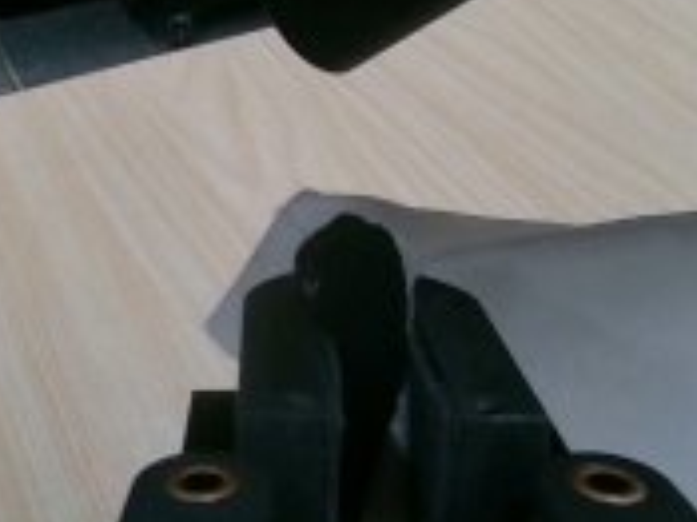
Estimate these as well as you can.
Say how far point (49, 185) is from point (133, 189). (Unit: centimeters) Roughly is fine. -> 3
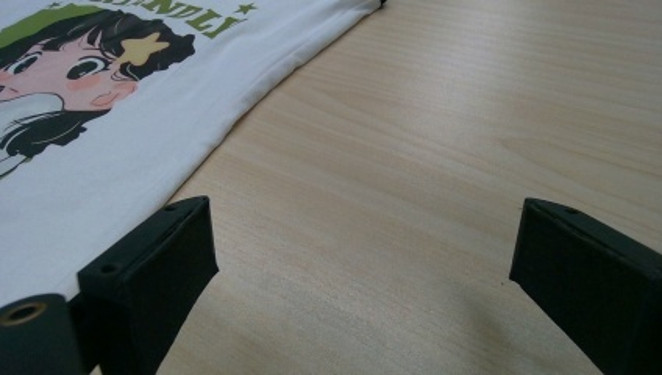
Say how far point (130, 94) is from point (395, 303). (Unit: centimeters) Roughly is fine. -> 18
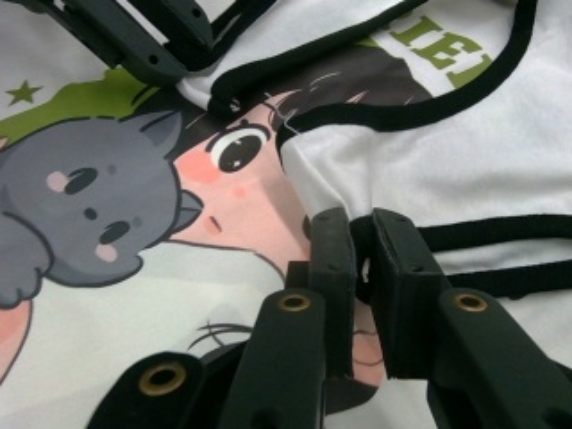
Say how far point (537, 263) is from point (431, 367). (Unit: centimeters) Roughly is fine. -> 6
